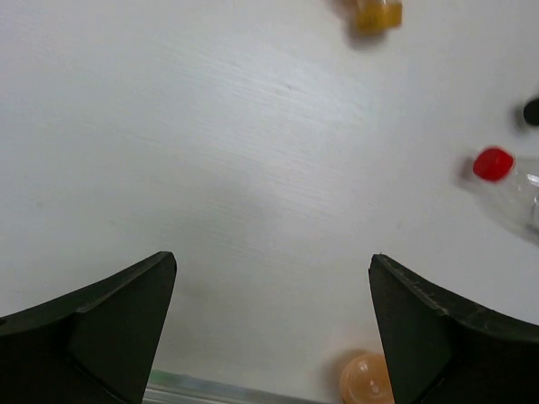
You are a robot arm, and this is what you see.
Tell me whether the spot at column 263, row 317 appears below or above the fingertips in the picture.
below

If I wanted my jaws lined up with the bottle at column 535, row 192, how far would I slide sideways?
right 27.3 centimeters

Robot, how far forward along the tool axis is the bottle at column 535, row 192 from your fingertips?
roughly 18.1 centimeters

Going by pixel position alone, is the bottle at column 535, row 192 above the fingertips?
yes

